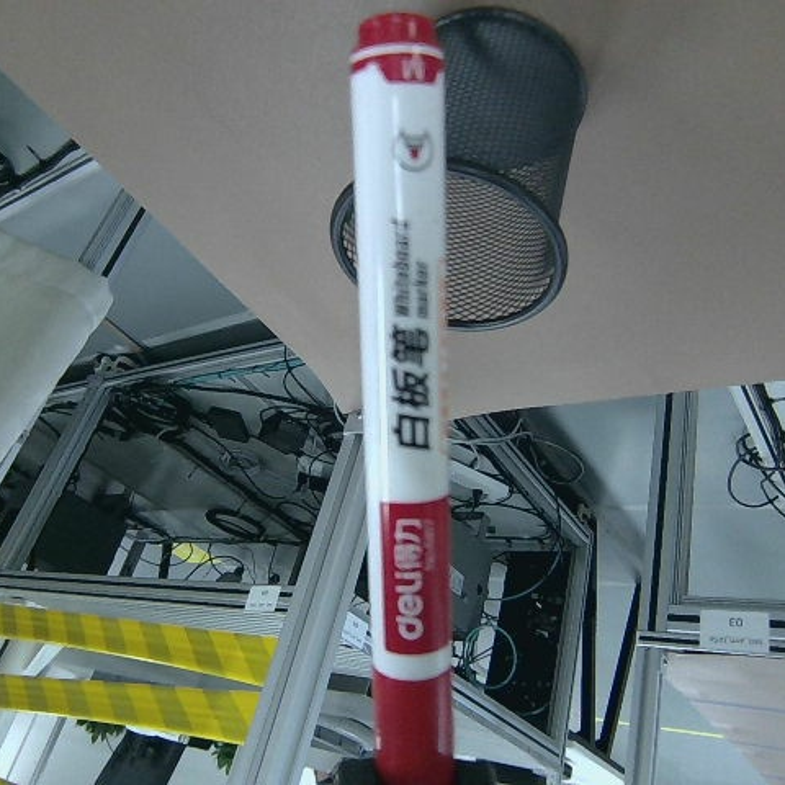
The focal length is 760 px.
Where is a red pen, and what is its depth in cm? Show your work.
Location: (399, 411)
Edges: (361, 400), (440, 398)
Size in pixels = √((440 − 361)² + (400 − 398)²) = 79 px
Real size ≈ 1.2 cm
Distance from the camera = focal length × real size ÷ size in pixels = 760 × 1.2 ÷ 79 = 11.5 cm
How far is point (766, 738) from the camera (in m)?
1.264
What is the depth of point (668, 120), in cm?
33.3
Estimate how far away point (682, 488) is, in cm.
111.4
